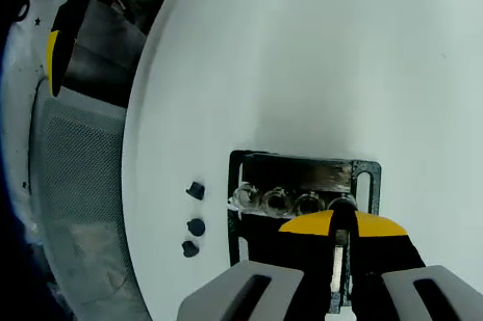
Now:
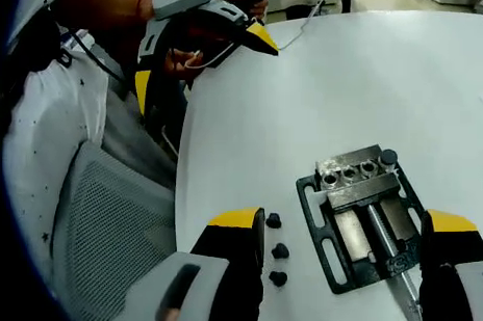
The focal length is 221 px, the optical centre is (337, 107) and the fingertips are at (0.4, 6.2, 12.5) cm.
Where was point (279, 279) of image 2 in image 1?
[190, 250]
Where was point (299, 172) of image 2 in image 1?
[241, 141]
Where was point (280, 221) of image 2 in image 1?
[203, 194]
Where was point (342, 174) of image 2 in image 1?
[267, 200]
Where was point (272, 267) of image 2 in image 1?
[187, 236]
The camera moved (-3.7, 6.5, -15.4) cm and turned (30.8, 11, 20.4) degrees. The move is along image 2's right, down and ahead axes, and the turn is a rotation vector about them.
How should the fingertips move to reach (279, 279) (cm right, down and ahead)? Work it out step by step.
Same point in image 1: (190, 250)
Lens distortion: too large to triangulate
Depth by eye ≈ 17.1 cm
Right of the camera ≈ -6.0 cm
Down from the camera ≈ 17.9 cm
Offset = (right, down, depth) - fingertips = (-6.0, 17.9, 17.1) - (0.4, 6.2, 12.5) = (-6.4, 11.7, 4.6) cm
Would closing now pinch that exact spot? no
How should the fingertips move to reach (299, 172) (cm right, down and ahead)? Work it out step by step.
Same point in image 1: (241, 141)
Lens distortion: small
Corrected for the turn = (241, 141) rotated by (-30.8, -11, -20.4) degrees = (193, 369)
Shift in y = 369 - 172 = 197 px
Pixels from centre = 369 - 107 = 262 px
Depth = (focal length × move down - pixels from centre × move ahead) / shift = (221 × 6.5 - 262 × (-15.4)) / 197 = (1436.5 - (-4034.8)) / 197 = 5471.3 / 197 = 27.8 cm
Right of the camera ≈ -5.0 cm
Down from the camera ≈ 8.6 cm
Offset = (right, down, depth) - fingertips = (-5.0, 8.6, 27.8) - (0.4, 6.2, 12.5) = (-5.4, 2.4, 15.3) cm
Would closing now pinch that exact spot? no
